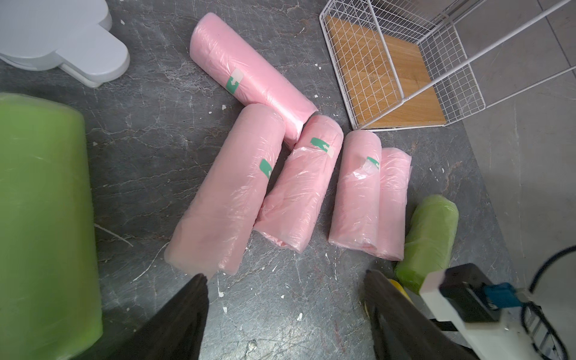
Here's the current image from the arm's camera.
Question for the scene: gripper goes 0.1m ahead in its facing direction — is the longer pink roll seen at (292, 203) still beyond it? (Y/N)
N
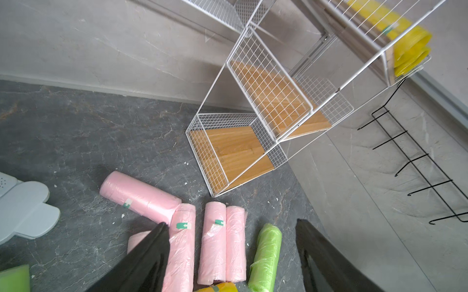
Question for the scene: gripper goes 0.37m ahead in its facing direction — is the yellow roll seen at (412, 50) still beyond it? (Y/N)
N
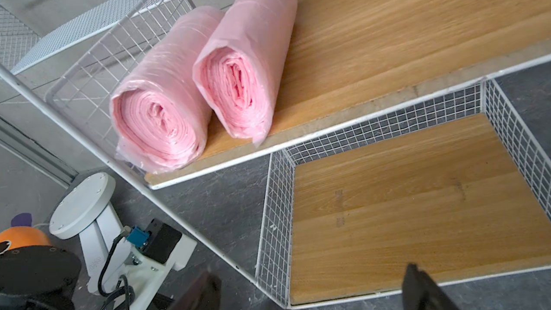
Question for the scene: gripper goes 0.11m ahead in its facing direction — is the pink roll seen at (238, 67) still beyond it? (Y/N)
N
